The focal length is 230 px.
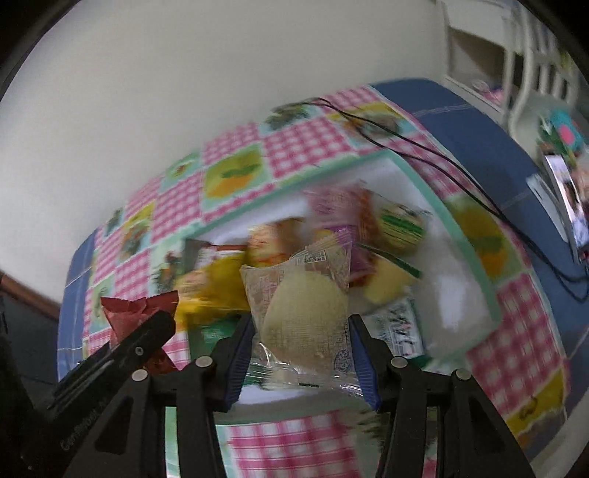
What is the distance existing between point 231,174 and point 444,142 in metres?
0.346

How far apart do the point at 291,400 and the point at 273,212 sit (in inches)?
8.54

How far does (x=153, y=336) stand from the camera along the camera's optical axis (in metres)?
0.108

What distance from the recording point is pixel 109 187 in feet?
1.378

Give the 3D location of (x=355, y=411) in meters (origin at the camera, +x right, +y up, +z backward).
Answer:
(0.050, -0.136, -0.163)

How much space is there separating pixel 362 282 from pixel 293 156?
223 millimetres

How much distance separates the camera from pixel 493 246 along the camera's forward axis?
182 mm

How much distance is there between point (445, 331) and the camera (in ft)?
0.549

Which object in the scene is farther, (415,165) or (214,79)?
(214,79)

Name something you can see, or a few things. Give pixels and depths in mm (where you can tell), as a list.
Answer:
- green-rimmed box (475, 257): 160 mm
- clear-wrapped round pastry (306, 316)

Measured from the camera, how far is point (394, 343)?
0.151 meters

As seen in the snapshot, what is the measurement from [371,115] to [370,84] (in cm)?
16.0

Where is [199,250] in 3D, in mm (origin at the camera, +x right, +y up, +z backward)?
(-136, 11, -291)

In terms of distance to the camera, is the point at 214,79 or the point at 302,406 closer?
the point at 302,406

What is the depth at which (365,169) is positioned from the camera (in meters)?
0.260

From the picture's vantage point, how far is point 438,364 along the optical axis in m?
0.152

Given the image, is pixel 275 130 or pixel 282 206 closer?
pixel 282 206

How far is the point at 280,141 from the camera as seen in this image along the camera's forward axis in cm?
34.6
